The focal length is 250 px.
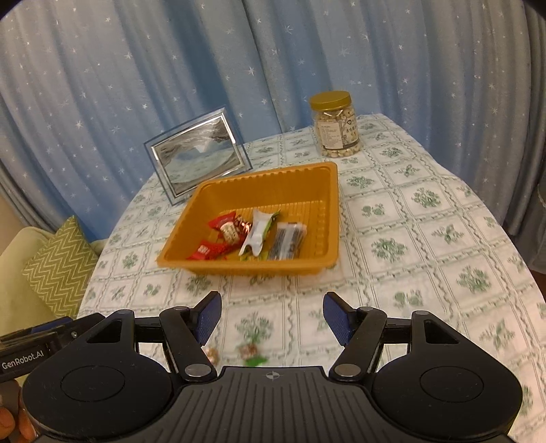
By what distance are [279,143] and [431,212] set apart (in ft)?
1.56

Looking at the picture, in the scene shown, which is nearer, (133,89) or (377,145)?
(377,145)

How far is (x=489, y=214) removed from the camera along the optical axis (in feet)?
1.02

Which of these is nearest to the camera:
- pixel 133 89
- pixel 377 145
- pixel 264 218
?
pixel 264 218

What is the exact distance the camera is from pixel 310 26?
56.3 cm

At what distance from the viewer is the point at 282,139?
2.363ft

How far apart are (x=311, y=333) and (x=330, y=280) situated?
81 millimetres

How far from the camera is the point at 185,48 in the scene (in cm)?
60.1

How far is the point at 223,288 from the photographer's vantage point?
0.38m

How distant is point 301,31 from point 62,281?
1.26 metres

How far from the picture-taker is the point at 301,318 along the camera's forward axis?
1.013 feet

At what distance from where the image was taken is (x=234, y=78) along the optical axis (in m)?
0.63

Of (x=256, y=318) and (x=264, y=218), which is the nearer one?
(x=256, y=318)

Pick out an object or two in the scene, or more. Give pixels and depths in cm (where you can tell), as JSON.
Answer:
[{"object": "orange tray", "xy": [328, 191]}, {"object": "white pouch", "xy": [257, 232], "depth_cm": 40.7}, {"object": "dark wrapped bar", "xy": [288, 240], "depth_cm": 37.7}]

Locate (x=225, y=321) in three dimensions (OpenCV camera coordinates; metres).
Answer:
(-0.065, 0.119, 0.335)

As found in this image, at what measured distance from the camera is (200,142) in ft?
1.83

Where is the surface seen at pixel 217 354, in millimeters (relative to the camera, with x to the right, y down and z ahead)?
(-71, 153, 299)

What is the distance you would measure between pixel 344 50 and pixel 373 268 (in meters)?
0.65
